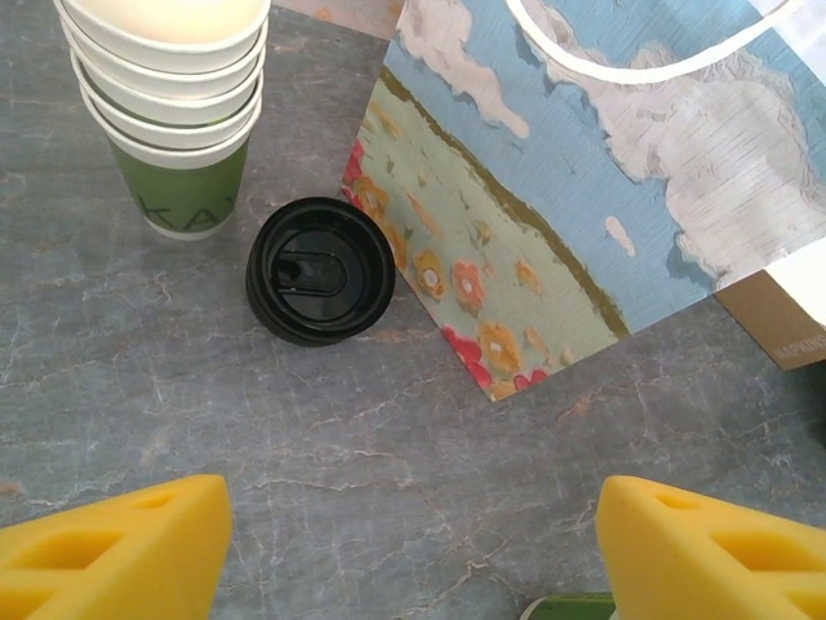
**Which way would a fan aimed from the white handle at the lid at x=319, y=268 push the air, right or left as seen by the camera?**
left

**Pushing the lid over toward the white handle: right or left, camera view?**
right

